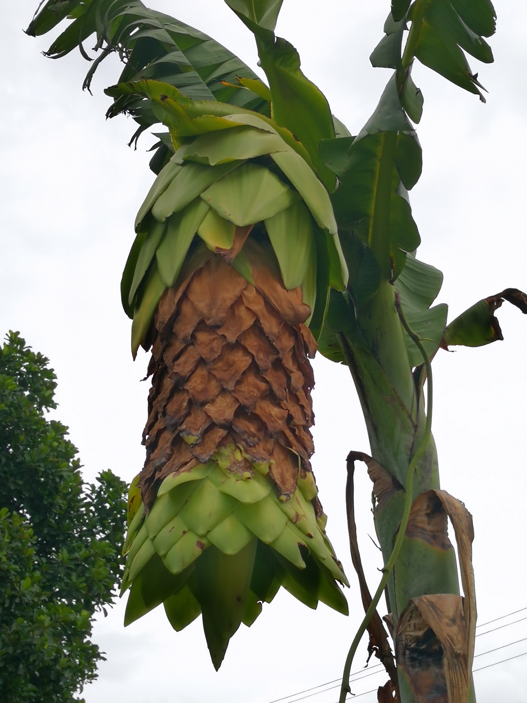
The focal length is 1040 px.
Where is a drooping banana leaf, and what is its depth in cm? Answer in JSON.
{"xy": [377, 187], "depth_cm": 195.4}
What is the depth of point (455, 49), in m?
1.90
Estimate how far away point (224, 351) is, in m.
1.38
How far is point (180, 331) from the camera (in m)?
1.40
